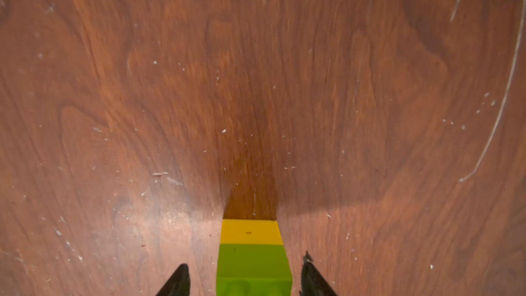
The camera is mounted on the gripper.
The gap from the gripper tips to the lime green brick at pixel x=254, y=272 is around 15 mm.
